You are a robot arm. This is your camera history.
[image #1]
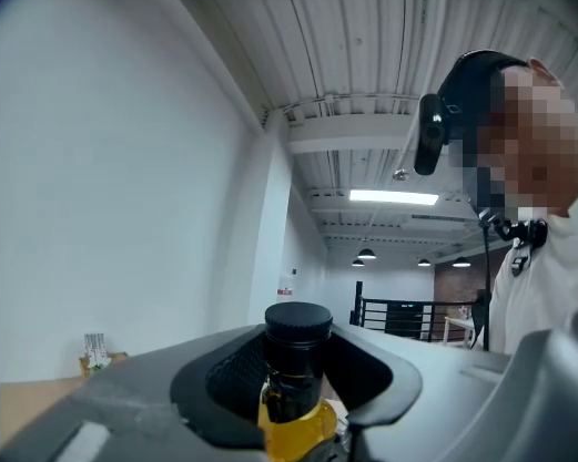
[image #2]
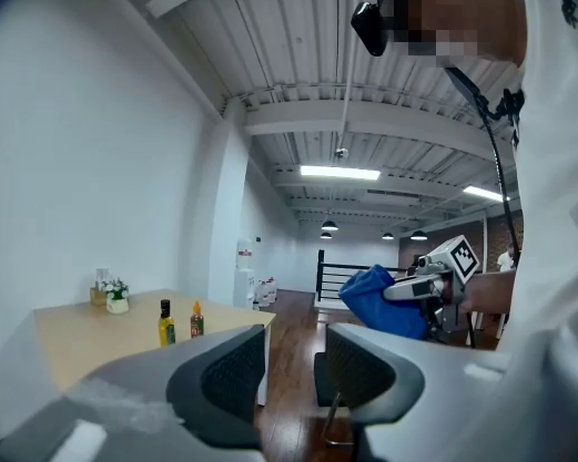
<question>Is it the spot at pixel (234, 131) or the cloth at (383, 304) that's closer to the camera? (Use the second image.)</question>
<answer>the cloth at (383, 304)</answer>
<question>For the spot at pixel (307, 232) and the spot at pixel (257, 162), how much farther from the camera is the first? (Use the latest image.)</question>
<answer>2.17 m</answer>
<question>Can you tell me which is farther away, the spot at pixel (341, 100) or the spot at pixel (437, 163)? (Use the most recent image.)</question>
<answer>the spot at pixel (437, 163)</answer>
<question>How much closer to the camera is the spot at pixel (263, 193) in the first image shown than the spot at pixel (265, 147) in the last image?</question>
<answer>1.55 m</answer>
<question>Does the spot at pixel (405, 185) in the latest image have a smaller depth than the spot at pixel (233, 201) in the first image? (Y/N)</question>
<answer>N</answer>
